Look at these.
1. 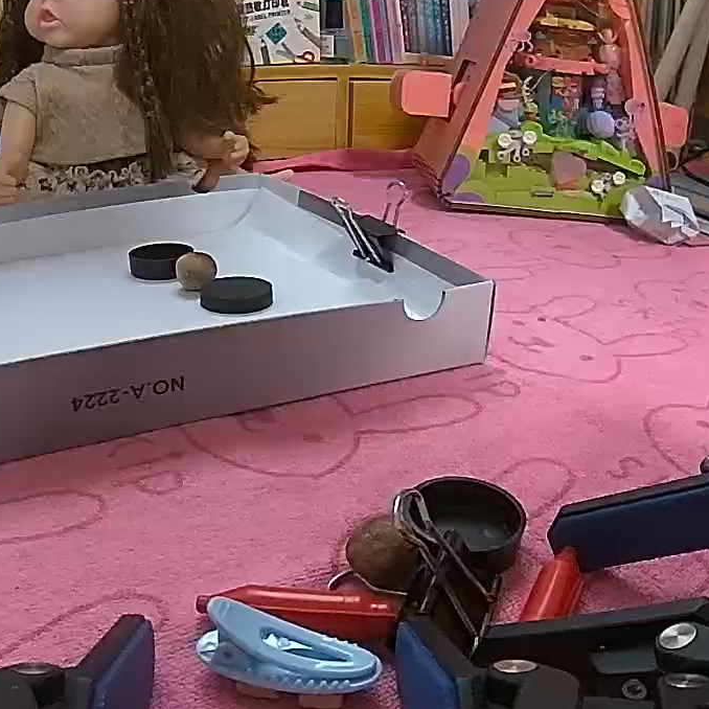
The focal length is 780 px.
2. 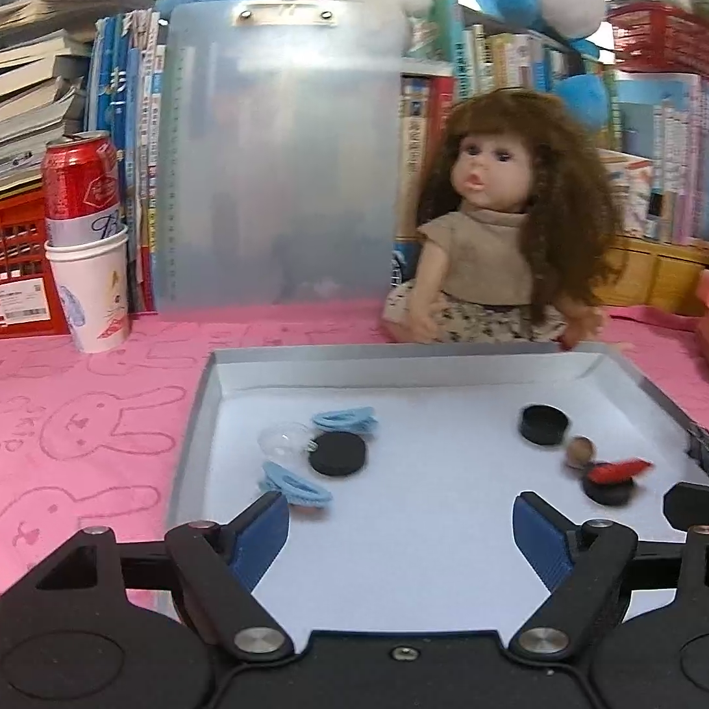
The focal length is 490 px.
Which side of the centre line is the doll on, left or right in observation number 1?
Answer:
Left.
